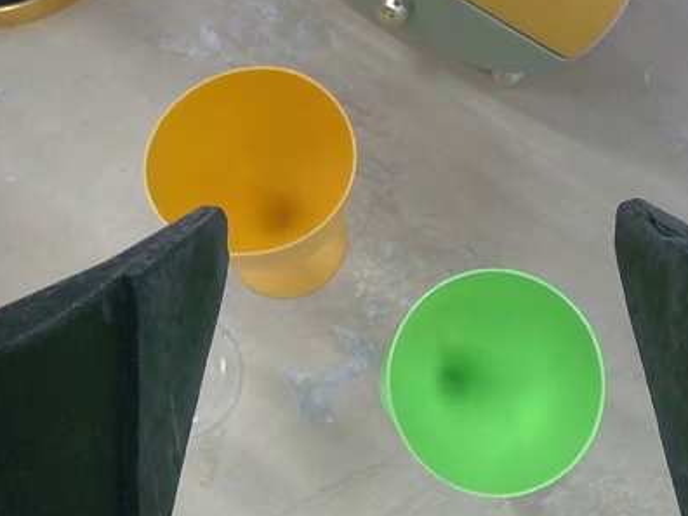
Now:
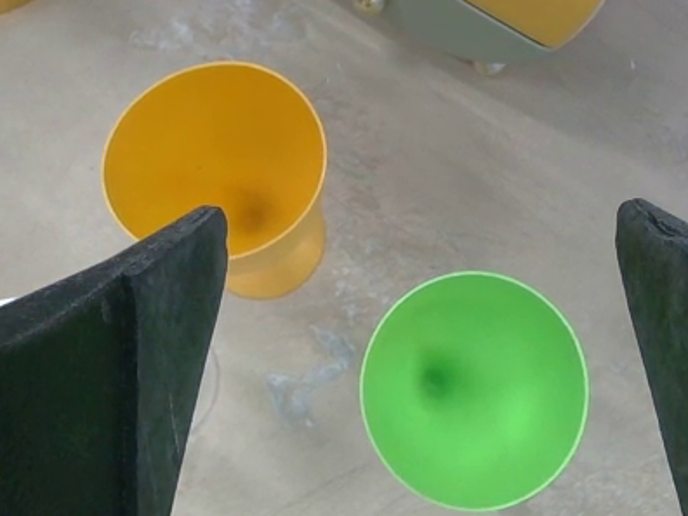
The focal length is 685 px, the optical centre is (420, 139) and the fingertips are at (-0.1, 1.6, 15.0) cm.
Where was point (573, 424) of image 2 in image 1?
[589, 419]
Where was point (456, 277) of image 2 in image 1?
[477, 274]
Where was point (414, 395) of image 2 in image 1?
[434, 391]
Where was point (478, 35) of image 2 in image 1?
[498, 45]
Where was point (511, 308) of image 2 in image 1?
[532, 306]
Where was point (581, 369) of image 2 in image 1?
[598, 367]
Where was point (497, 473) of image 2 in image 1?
[516, 463]
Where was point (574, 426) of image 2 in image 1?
[590, 420]
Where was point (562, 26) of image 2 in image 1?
[579, 38]
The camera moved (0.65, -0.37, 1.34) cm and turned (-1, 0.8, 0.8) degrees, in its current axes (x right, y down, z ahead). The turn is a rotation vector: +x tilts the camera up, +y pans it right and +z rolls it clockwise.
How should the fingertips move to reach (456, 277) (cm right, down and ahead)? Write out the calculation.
Match in image 1: (477, 274)
Lens distortion: small
Without the rotation = (477, 274) rotated by (1, -0.8, -0.8) degrees = (469, 261)
Shift in y = 261 - 277 = -16 px
Pixels from centre = 261 - 139 = 122 px
Depth = (focal length · move down - pixels from centre · move ahead) / shift = (685 · (-0.37) - 122 · 1.34) / (-16) = (-253.45 - 163.48) / (-16) = -416.93 / (-16) = 26.1 cm
Right of the camera = (x - centre x) · depth / focal length = (456 - 420) · 26.1 / 685 = 1.4 cm
Down from the camera = (y - centre y) · depth / focal length = (277 - 139) · 26.1 / 685 = 5.3 cm
Offset = (right, down, depth) - fingertips = (1.4, 5.3, 26.1) - (-0.1, 1.6, 15.0) = (1.5, 3.7, 11.1) cm
Is that point where the fingertips would close? no
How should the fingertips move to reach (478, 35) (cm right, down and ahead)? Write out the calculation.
Match in image 1: (498, 45)
Lens distortion: small
Without the rotation = (498, 45) rotated by (1, -0.8, -0.8) degrees = (487, 32)
Shift in x = 487 - 478 = 9 px, too small to triangulate
Depth by eye ≈ 39.9 cm
Right of the camera = (x - centre x) · depth / focal length = (478 - 420) · 39.9 / 685 = 3.4 cm
Down from the camera = (y - centre y) · depth / focal length = (35 - 139) · 39.9 / 685 = -6.1 cm
Offset = (right, down, depth) - fingertips = (3.4, -6.1, 39.9) - (-0.1, 1.6, 15.0) = (3.5, -7.7, 24.9) cm
Is that point where the fingertips would close? no
